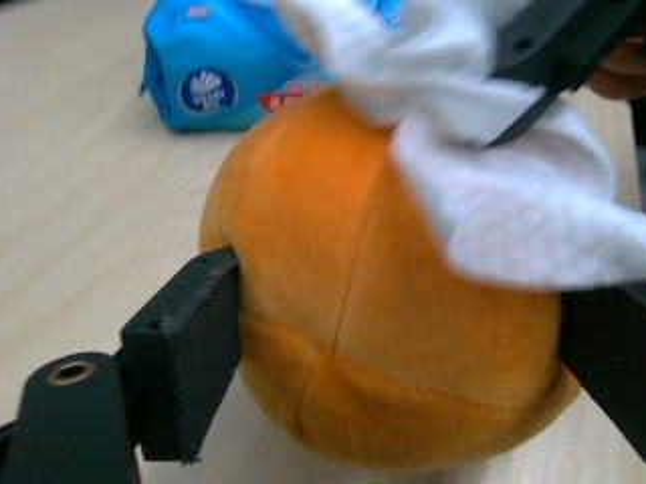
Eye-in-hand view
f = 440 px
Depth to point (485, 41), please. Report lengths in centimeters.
7 centimeters
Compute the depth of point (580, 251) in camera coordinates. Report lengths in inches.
3 inches
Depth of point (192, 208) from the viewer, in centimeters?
25 centimeters
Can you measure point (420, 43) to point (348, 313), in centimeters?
5 centimeters
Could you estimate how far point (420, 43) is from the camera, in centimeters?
7 centimeters
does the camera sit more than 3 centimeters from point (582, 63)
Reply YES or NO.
YES
